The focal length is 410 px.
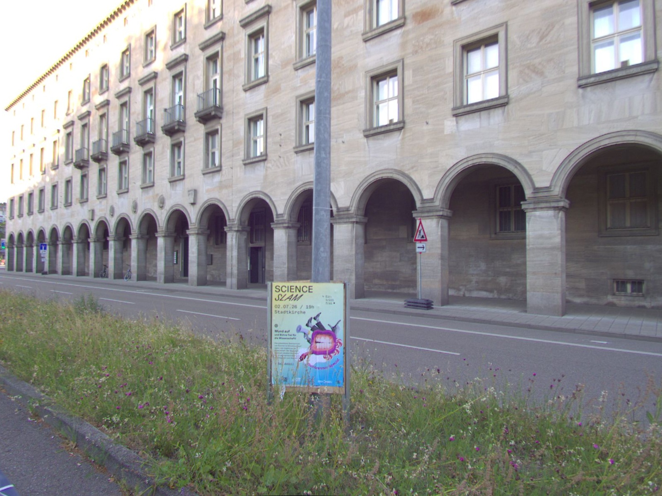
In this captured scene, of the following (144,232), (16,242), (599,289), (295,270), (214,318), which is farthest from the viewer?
(16,242)

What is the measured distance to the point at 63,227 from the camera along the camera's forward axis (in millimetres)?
36468

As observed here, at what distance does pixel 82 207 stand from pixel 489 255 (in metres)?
32.7

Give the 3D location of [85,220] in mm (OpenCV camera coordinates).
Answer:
(-20871, -2236, 33527)

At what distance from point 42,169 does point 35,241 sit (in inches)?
294

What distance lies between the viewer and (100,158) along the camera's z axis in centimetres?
3088

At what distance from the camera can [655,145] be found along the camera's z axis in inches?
450

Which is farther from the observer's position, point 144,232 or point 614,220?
point 144,232

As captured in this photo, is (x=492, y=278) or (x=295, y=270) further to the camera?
(x=295, y=270)

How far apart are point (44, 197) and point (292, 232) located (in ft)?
114

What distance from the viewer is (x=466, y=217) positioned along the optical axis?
1770cm

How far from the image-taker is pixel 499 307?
14.5 metres

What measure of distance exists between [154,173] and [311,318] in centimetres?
1968

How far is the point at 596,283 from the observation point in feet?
49.1

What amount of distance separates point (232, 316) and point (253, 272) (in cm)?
1413

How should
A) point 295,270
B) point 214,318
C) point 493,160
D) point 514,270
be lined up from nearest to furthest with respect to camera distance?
point 214,318
point 493,160
point 514,270
point 295,270

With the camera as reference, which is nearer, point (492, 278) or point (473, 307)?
point (473, 307)

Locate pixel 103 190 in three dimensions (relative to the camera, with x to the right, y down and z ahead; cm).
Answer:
(-1860, -454, 3239)

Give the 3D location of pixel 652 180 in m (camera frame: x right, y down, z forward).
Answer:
(10.30, -2.11, 14.14)

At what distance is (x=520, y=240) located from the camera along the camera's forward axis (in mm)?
16467

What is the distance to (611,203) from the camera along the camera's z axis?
1507 cm

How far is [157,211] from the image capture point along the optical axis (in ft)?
86.8

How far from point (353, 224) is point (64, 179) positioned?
109 feet
